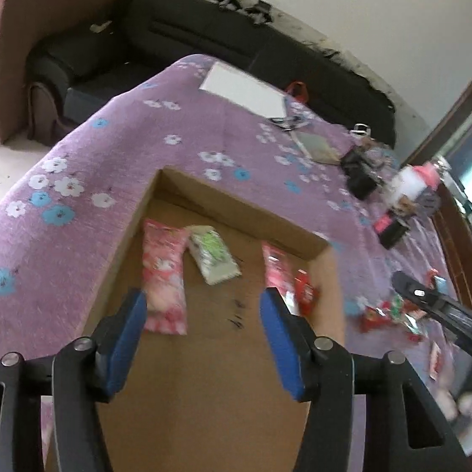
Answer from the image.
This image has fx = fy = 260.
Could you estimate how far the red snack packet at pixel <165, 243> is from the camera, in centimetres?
21.2 centimetres
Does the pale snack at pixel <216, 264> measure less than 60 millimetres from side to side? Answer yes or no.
Yes
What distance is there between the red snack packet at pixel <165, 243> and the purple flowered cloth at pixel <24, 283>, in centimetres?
11.8 centimetres
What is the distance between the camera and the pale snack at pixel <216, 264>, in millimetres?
218 millimetres
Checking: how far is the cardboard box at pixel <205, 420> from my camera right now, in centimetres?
15.2 centimetres
